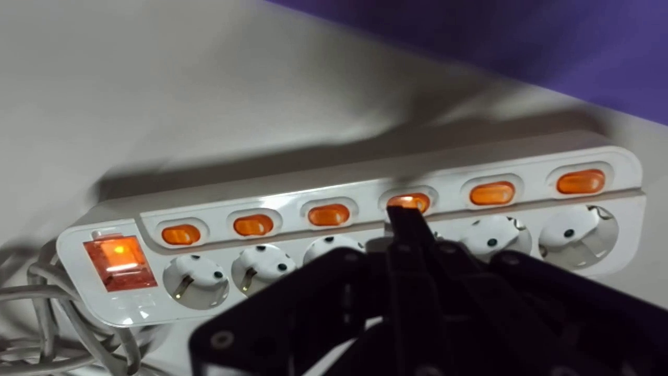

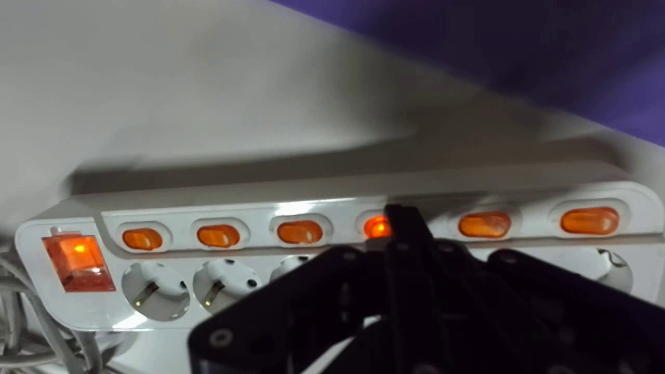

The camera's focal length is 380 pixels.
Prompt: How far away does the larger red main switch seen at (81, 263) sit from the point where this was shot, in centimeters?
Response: 20.6 cm.

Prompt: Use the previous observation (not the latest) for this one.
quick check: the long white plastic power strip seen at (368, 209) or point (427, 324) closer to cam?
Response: Point (427, 324).

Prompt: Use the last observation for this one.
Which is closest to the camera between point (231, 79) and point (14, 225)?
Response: Point (231, 79).

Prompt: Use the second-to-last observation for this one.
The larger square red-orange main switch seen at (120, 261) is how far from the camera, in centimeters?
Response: 22.0 cm.

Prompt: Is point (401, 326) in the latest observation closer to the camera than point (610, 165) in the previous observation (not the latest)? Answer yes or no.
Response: Yes.

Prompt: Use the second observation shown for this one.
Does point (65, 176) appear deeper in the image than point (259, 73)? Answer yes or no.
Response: Yes.

